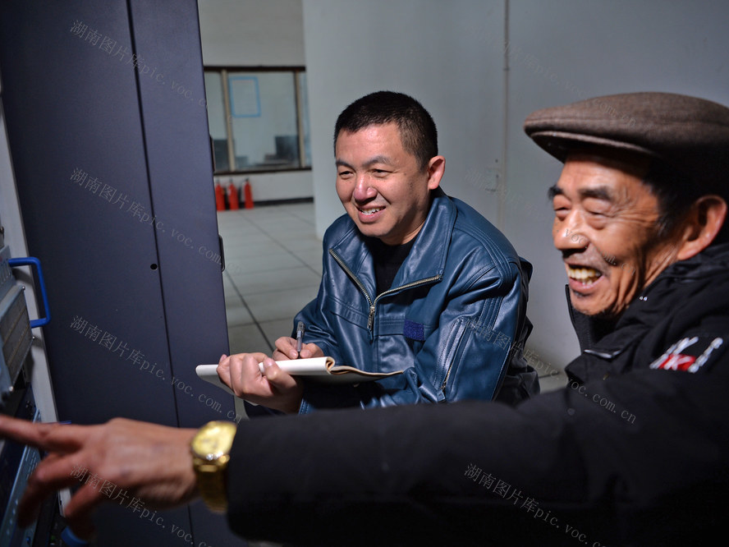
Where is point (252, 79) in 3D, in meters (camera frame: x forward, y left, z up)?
(8.60, 1.92, 3.33)

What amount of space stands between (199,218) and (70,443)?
0.75m

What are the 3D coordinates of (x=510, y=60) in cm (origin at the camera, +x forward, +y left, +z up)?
(269, -79, 115)

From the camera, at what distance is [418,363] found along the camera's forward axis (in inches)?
48.7

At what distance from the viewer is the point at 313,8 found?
550 cm

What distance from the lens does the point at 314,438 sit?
64 centimetres

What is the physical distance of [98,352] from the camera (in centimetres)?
133

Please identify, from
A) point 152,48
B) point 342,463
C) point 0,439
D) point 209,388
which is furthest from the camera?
point 209,388

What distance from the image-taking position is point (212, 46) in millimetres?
8108

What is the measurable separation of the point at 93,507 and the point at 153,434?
0.37ft

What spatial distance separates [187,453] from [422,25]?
3477mm

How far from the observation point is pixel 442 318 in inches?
49.0

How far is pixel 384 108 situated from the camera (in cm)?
138

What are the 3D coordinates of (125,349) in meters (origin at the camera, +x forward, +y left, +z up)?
(1.34, 0.64, -0.20)

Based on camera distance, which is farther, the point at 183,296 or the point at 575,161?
the point at 183,296

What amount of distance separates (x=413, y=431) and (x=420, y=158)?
937mm

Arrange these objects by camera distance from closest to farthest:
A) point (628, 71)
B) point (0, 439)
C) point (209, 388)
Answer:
point (0, 439) → point (209, 388) → point (628, 71)

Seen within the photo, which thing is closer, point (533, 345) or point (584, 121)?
point (584, 121)

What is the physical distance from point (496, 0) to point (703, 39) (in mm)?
1294

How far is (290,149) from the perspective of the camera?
9.24m

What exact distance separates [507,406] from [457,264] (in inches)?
24.9

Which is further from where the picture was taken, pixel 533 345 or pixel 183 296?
pixel 533 345

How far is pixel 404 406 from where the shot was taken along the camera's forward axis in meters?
0.69
